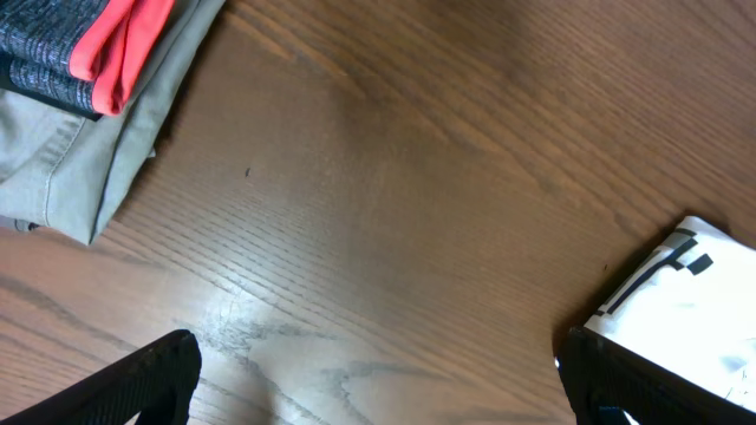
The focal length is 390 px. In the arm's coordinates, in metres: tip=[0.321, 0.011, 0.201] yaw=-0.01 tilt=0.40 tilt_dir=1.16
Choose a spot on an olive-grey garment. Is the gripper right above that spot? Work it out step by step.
Olive-grey garment: at (71, 165)
Spot straight below the gripper: (334, 232)
Gap right in the image ≈ -0.160 m
Gap up in the image ≈ 0.047 m
Image right, in the arm's axes = (cos(yaw), sin(yaw)) = (cos(-0.01), sin(-0.01)) = (1.000, -0.010)
Image up, in the arm's axes = (-sin(yaw), cos(yaw)) = (0.010, 1.000)
Move = gap right × image right + gap up × image up = -0.160 × (1.000, -0.010) + 0.047 × (0.010, 1.000) = (-0.160, 0.049) m
New position = tip + move = (0.321, 0.011) + (-0.160, 0.049) = (0.161, 0.060) m
Length of the move = √((-0.160)² + 0.049²) = 0.167 m
Lined up (within 0.02 m)? 0.167 ≥ 0.02, so no
